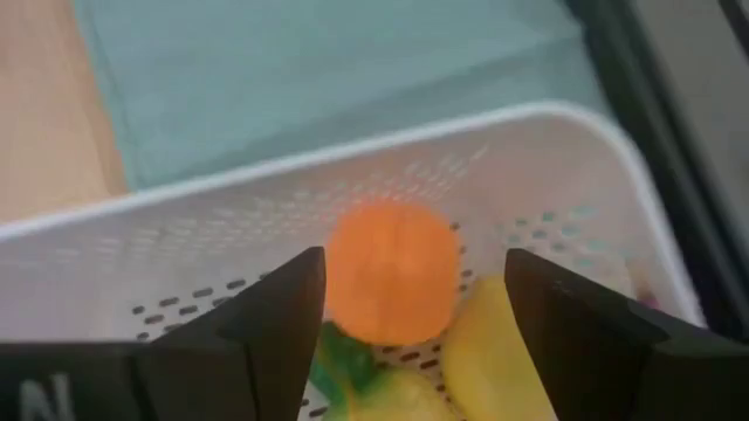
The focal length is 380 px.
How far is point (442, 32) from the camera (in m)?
0.193
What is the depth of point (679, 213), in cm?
18.4
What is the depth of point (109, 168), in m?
0.172
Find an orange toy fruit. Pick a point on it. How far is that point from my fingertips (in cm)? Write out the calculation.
Where the fingertips would meet: pixel (409, 272), depth ≈ 10.9 cm
Orange toy fruit: pixel (391, 253), depth ≈ 12.9 cm
Ahead = object depth - fingertip depth = 12.9 - 10.9 = 2.0 cm
Right of the fingertips ≈ -0.4 cm
Down from the fingertips ≈ -0.3 cm
Distance = √(ahead² + right² + down²) = √(2.0² + (-0.4)² + (-0.3)²) = 2.1 cm
